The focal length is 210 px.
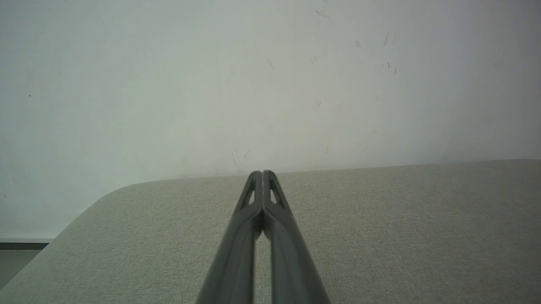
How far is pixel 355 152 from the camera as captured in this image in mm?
591

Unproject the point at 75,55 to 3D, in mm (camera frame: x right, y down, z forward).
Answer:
(-470, -226, 481)

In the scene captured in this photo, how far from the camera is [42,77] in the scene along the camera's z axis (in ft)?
1.656

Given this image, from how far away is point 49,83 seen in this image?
1.677ft

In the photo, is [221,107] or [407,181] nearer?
[407,181]

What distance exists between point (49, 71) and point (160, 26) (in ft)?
1.080

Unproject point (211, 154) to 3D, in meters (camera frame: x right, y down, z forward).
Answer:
(-0.167, 0.022, 0.602)

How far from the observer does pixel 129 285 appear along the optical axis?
24.0 cm

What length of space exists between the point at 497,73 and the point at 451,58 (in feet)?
0.466

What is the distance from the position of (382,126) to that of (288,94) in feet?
0.882

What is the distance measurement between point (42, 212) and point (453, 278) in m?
1.155

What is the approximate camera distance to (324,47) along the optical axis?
0.470 m

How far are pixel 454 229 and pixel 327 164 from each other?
35.8cm

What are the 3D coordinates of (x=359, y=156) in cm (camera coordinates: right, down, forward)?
(25.8, 2.5, 59.5)

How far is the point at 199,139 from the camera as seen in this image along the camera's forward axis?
581 mm

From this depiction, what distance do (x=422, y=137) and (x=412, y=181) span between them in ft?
0.855

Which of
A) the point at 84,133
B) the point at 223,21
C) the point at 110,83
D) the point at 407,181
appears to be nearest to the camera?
the point at 407,181

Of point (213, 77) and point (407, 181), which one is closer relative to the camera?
point (407, 181)

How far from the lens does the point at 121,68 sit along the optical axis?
0.496 metres

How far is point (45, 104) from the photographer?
537 millimetres

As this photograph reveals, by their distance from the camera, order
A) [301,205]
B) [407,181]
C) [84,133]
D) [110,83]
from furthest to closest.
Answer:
[84,133], [110,83], [407,181], [301,205]

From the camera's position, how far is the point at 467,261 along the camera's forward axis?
0.727 feet

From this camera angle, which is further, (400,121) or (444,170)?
(400,121)
